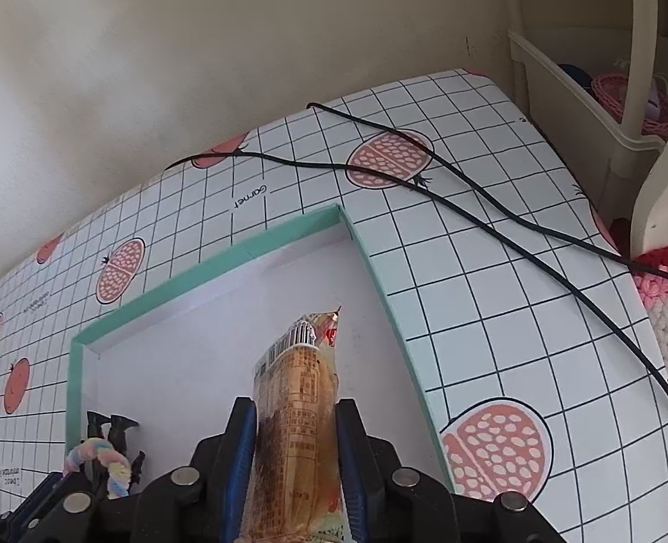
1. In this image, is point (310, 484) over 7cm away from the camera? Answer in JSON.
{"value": true}
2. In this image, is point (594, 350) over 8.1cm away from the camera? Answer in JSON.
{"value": true}
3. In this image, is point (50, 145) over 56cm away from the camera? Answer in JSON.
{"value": false}
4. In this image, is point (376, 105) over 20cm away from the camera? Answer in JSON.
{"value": true}
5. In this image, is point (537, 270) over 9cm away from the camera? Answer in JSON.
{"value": true}
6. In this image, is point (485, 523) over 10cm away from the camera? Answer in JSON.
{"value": false}
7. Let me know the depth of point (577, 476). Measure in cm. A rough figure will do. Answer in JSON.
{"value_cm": 12}
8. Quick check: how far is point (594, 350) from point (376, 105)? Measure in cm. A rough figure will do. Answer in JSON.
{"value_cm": 26}
